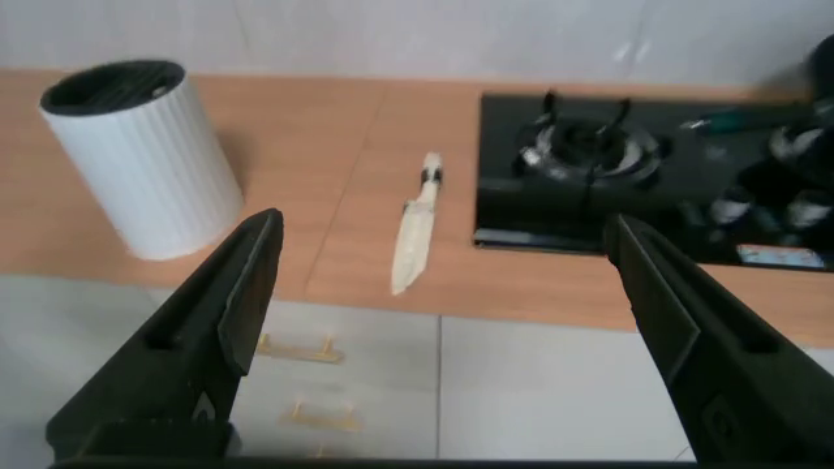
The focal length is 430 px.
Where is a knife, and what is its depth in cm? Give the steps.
Pixel: (415, 242)
Endpoints: (401, 221), (433, 227)
Size in pixels = √((433 - 401)² + (227 - 221)²) = 33 px
Real size ≈ 4.3 cm
Depth = focal length · real size / size in pixels = 430 · 4.3 / 33 = 56.0 cm
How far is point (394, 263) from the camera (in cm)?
51.9
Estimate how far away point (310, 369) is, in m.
0.67
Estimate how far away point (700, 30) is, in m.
0.75
